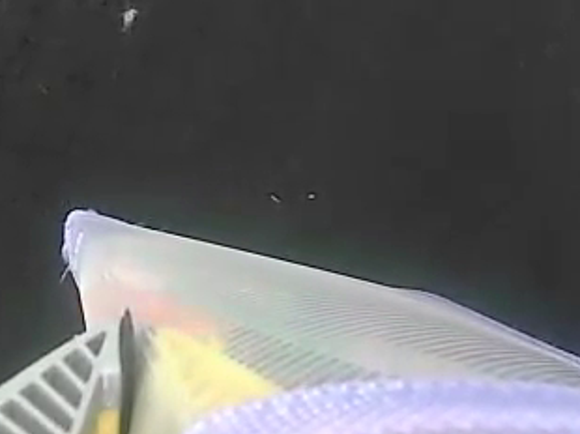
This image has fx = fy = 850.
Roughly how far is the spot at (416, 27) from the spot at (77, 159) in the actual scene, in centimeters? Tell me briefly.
Straight line: 12.5 centimetres.
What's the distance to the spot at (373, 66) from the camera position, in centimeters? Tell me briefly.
29.5 centimetres, roughly.
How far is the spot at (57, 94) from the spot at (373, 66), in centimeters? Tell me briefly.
Somewhere around 10.7 centimetres.
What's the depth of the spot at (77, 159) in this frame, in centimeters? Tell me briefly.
About 26.7 centimetres from the camera.
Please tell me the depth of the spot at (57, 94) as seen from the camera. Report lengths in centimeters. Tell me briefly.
The spot at (57, 94) sits about 26.7 centimetres away.
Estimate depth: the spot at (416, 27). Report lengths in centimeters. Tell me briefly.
The spot at (416, 27) sits about 30.0 centimetres away.
